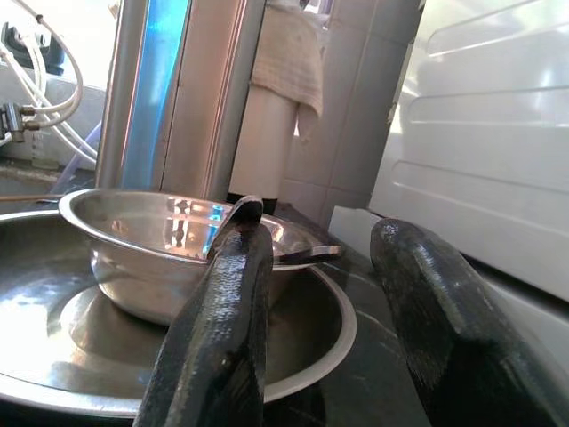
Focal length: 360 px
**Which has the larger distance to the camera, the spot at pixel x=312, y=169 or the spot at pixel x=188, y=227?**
Looks like the spot at pixel x=312, y=169.

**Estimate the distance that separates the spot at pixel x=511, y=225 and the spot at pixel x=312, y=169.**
Around 385 millimeters.

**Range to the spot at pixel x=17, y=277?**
175 millimeters from the camera.

